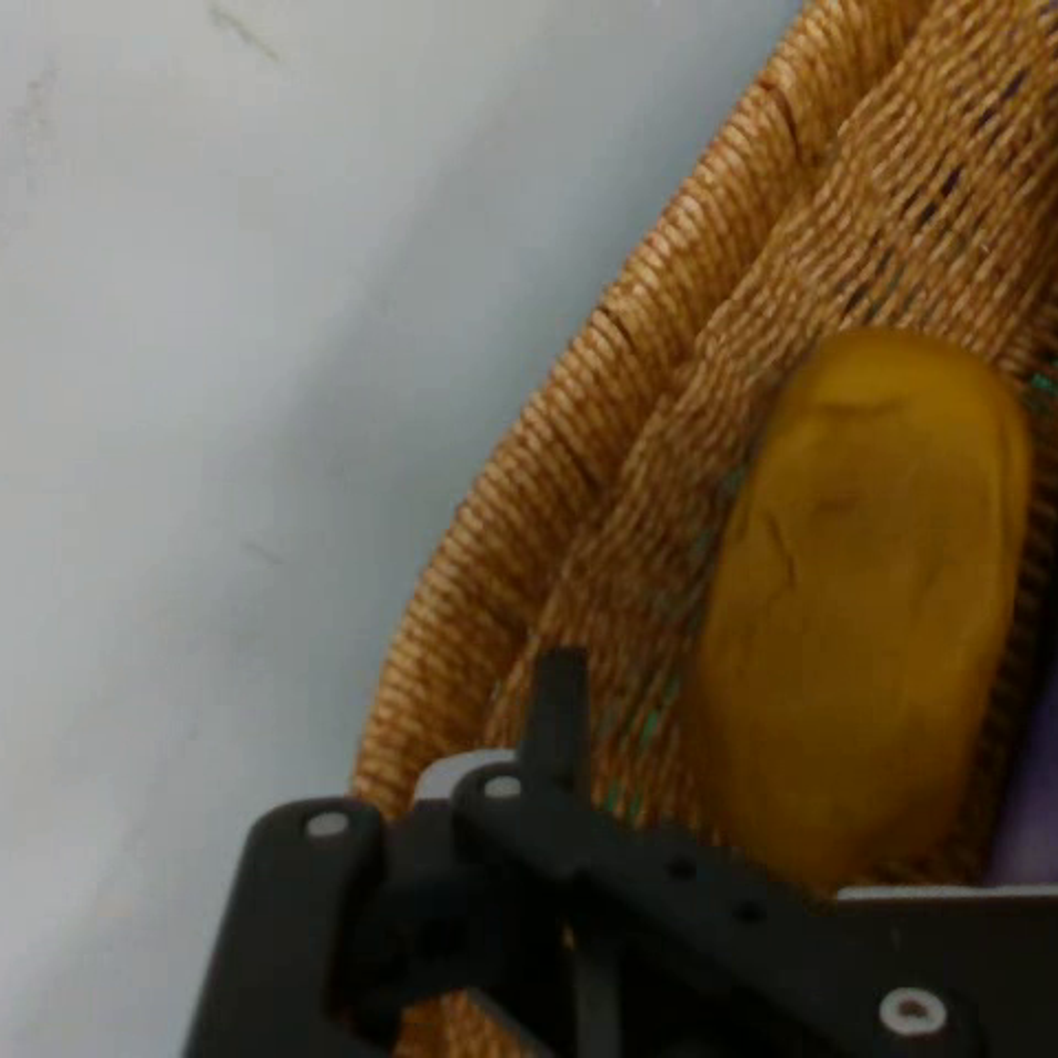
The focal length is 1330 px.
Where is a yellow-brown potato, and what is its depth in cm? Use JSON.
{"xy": [858, 594], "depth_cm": 21.0}
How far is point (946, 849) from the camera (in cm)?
23.3
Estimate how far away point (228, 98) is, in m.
0.230
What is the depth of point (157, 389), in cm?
24.4
